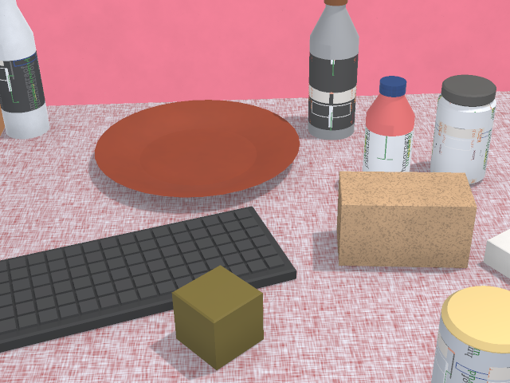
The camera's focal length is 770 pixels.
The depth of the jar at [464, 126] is 89cm.
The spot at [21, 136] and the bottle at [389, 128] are 51cm apart.
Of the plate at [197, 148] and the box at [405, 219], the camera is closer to the box.
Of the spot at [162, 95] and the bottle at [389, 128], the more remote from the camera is the spot at [162, 95].
